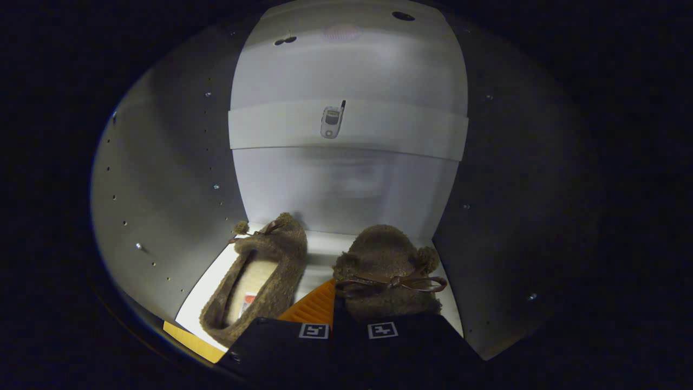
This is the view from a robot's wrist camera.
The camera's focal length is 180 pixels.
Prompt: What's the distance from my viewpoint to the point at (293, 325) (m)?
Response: 0.063 meters

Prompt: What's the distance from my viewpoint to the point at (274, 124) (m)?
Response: 0.199 meters

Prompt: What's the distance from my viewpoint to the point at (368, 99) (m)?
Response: 0.176 meters

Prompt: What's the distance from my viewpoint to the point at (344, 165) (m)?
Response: 0.227 meters

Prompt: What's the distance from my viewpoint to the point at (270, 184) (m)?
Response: 0.252 meters

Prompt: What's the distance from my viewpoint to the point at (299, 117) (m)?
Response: 0.194 meters

